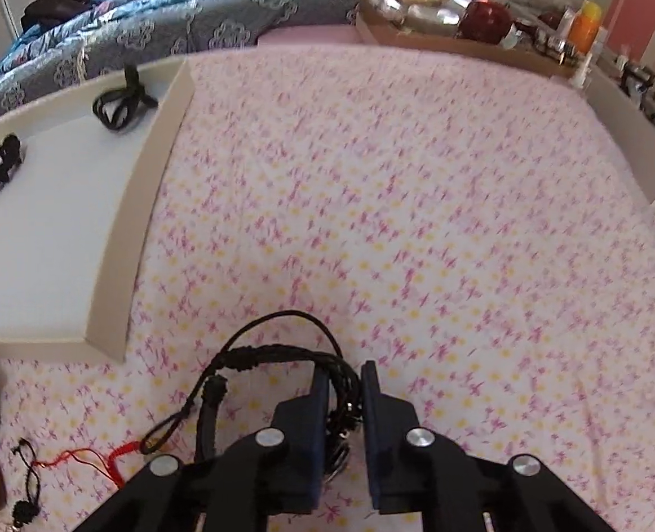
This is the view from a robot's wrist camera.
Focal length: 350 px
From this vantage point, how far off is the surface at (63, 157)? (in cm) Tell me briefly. Roughly 22.3 centimetres.
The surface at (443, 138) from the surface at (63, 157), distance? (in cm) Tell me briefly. Roughly 30.9 centimetres in a straight line.
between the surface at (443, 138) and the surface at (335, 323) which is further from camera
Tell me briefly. Farther: the surface at (443, 138)
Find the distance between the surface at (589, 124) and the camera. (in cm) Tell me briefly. That's 26.2 centimetres.
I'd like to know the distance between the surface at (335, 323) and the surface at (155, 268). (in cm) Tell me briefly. The distance is about 10.1 centimetres.
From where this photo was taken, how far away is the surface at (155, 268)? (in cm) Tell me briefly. It's roughly 17.1 centimetres from the lens.
